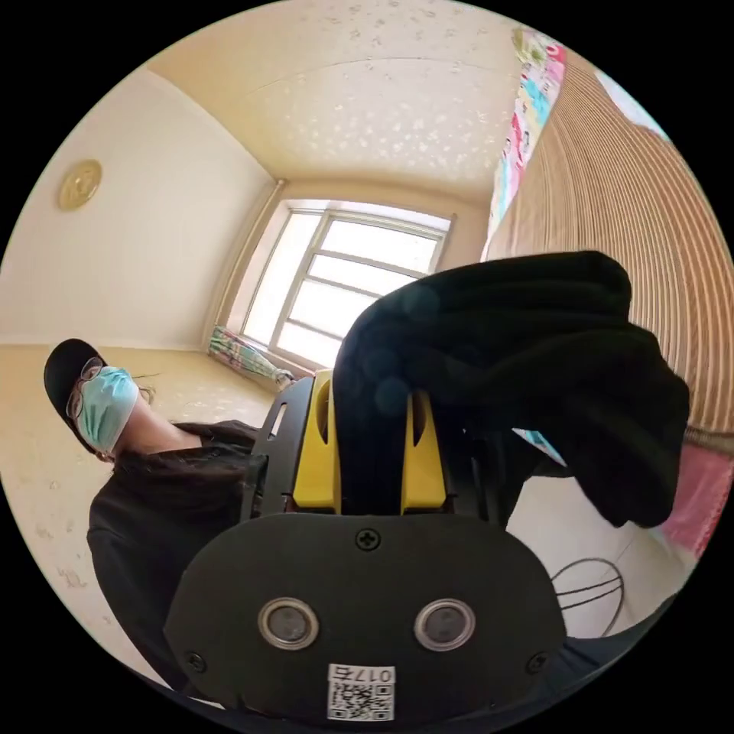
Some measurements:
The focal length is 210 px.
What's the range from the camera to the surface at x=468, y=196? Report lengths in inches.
56.4 in

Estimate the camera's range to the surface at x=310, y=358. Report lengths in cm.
214.8 cm

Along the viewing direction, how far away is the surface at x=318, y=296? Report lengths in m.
2.133 m

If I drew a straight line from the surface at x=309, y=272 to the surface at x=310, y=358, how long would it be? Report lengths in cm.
95.8 cm

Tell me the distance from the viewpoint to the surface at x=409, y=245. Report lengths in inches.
75.2 in

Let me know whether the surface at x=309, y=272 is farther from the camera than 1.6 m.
yes

